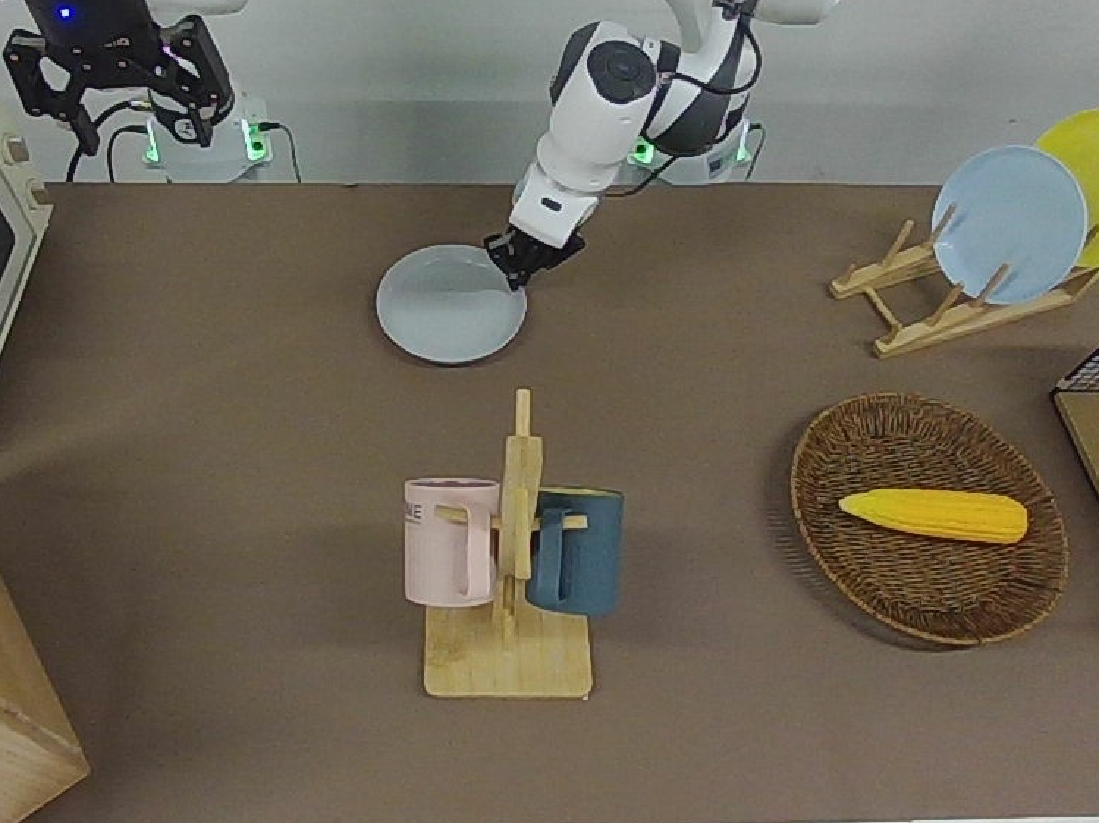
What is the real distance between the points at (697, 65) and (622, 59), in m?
0.116
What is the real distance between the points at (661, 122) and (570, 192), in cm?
11.9
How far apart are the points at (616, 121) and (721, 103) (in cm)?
14.0
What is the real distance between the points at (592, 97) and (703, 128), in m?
0.151
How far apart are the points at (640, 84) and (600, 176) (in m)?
0.111
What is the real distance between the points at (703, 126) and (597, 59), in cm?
15.1
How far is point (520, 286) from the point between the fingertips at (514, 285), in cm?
1.3
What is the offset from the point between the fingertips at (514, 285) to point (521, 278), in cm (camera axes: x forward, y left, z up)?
-2.2, -0.8, 0.8
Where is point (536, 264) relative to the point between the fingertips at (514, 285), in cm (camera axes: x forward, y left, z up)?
-4.9, -2.4, 2.2
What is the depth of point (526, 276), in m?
1.110
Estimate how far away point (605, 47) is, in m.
0.851
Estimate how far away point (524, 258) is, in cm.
106.0
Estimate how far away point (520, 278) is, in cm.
111.0
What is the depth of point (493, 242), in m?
1.045
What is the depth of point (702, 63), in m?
0.918
